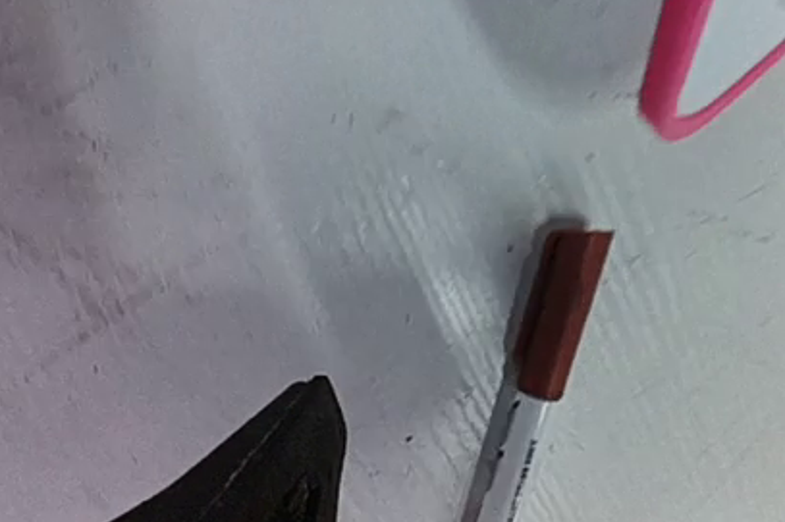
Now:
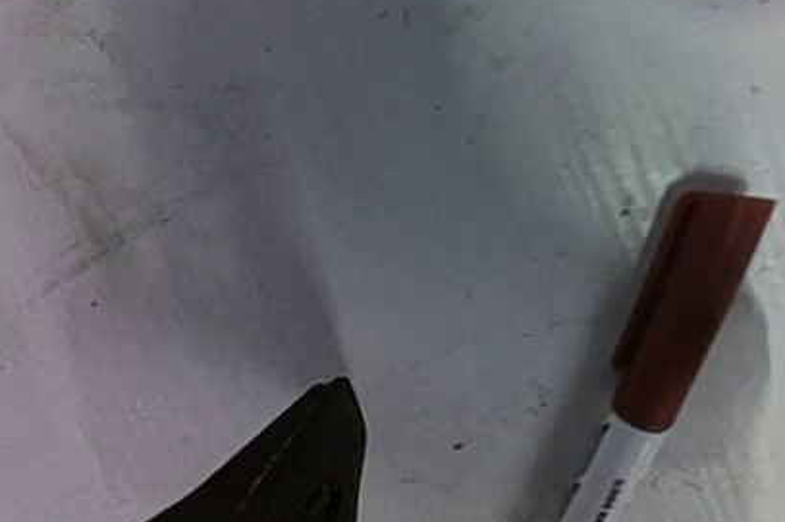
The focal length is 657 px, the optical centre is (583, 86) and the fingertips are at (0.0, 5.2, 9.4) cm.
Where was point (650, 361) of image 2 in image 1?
[541, 353]
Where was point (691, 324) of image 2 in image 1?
[567, 324]
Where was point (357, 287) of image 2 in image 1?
[325, 325]
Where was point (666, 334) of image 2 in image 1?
[549, 330]
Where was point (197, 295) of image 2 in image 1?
[193, 350]
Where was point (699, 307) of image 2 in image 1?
[571, 311]
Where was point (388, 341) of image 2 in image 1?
[351, 363]
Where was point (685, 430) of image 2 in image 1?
[567, 402]
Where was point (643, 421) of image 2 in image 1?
[543, 394]
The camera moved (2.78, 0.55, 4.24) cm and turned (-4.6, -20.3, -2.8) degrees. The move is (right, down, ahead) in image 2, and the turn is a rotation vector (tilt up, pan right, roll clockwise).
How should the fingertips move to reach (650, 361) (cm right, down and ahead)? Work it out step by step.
Match in image 1: (541, 353)
Lens distortion: large, but it has little effect on this depth
With the camera's turn undone = (541, 353) rotated by (4.6, 20.3, 2.8) degrees = (765, 305)
Shift in x = 765 - 650 = 115 px
Pixels from centre = 765 - 583 = 182 px
Depth = (focal length × move right - pixels from centre × move ahead) / shift = (657 × 2.78 - 182 × 4.24) / 115 = (1826.46 - 771.68) / 115 = 1054.78 / 115 = 9.2 cm
Right of the camera ≈ 1.0 cm
Down from the camera ≈ 4.1 cm
Offset = (right, down, depth) - fingertips = (1.0, 4.1, 9.2) - (0.0, 5.2, 9.4) = (1.0, -1.1, -0.2) cm
Between the fingers? maybe
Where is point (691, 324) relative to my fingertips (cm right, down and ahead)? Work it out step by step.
Match in image 1: (567, 324)
Lens distortion: small
With the camera's turn undone = (567, 324) rotated by (4.6, 20.3, 2.8) degrees = (794, 281)
Shift in x = 794 - 691 = 103 px
Pixels from centre = 794 - 583 = 211 px
Depth = (focal length × move right - pixels from centre × move ahead) / shift = (657 × 2.78 - 211 × 4.24) / 103 = (1826.46 - 894.64) / 103 = 931.82 / 103 = 9.0 cm
Right of the camera ≈ 1.6 cm
Down from the camera ≈ 3.5 cm
Offset = (right, down, depth) - fingertips = (1.6, 3.5, 9.0) - (0.0, 5.2, 9.4) = (1.6, -1.7, -0.4) cm
Between the fingers? maybe
